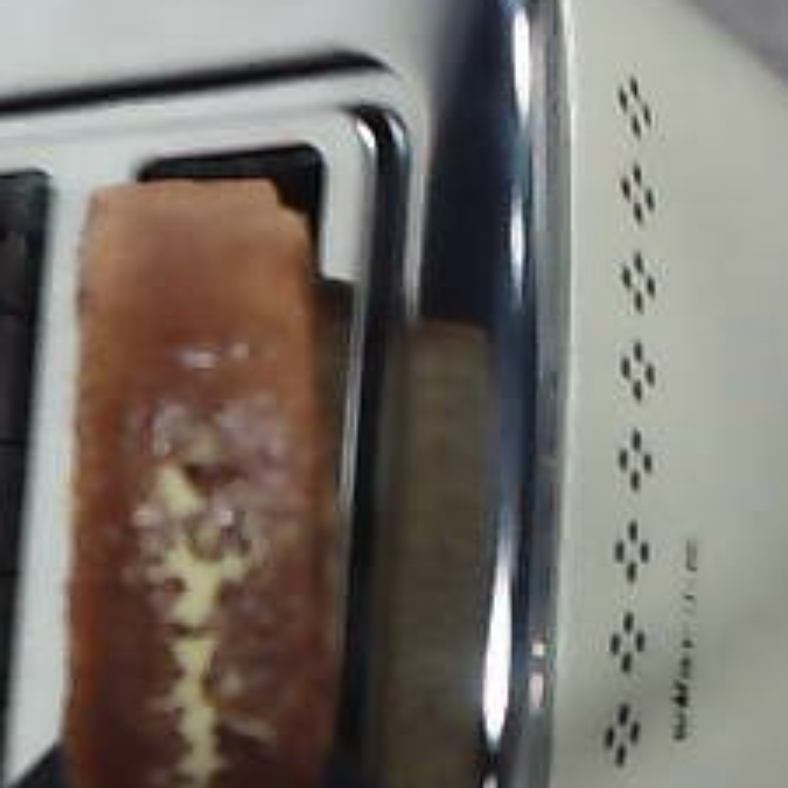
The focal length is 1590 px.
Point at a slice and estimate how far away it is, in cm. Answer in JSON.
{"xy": [204, 639], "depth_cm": 9.8}
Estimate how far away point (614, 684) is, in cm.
23.5
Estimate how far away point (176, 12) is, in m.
0.255
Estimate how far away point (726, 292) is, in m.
0.274
